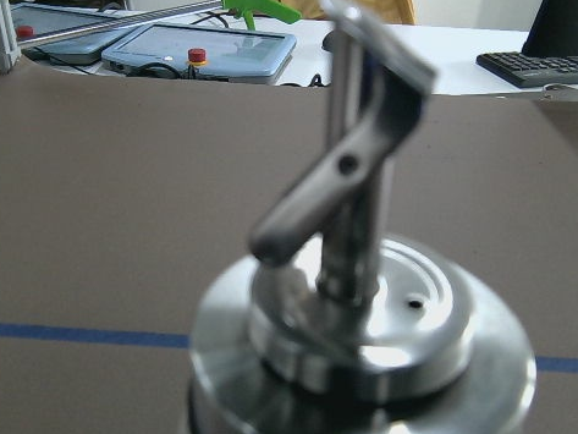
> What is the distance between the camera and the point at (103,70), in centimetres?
93.7 centimetres
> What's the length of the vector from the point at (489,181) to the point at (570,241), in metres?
0.091 metres
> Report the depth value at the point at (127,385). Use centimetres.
28.9 centimetres
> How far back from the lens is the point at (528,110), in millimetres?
633 millimetres
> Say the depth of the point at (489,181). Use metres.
0.491 metres
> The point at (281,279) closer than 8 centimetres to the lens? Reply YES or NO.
NO
